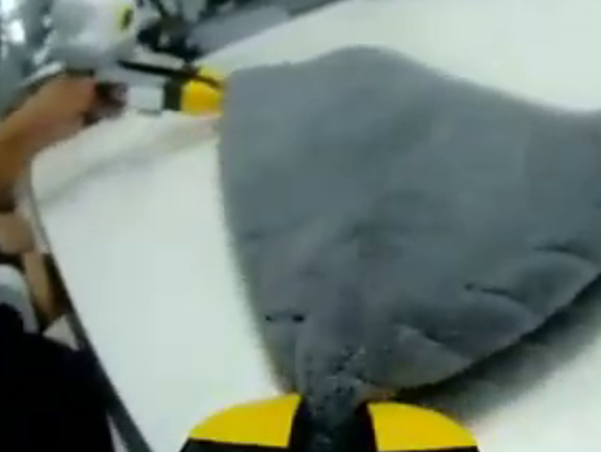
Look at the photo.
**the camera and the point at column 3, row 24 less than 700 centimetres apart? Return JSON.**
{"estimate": true}

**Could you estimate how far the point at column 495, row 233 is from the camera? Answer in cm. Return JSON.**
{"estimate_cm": 13}

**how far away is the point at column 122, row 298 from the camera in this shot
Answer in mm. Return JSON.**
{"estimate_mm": 221}

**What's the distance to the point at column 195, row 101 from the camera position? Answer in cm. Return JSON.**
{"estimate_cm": 37}

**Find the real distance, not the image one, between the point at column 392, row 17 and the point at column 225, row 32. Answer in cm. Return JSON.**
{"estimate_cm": 230}

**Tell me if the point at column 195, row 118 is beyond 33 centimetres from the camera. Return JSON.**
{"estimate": true}

